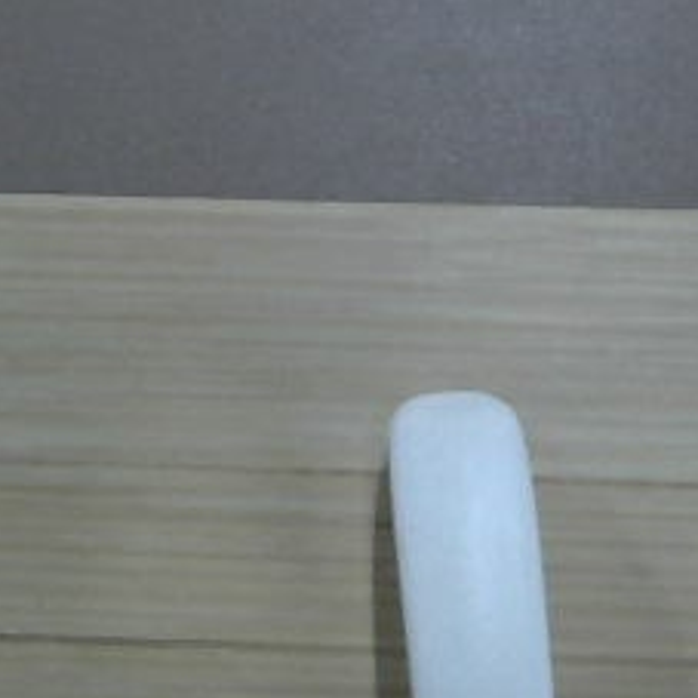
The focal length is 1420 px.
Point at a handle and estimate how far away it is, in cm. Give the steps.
Location: (459, 471)
Opposite edges: (412, 693), (550, 681)
Span in the image = √((550 - 412)² + (693 - 681)²) = 139 px
True span ≈ 1.5 cm
Distance from the camera = focal length · true span / span in the image = 1420 · 1.5 / 139 = 15.3 cm
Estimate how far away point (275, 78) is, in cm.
23.4
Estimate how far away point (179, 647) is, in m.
0.175
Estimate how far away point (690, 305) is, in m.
0.196
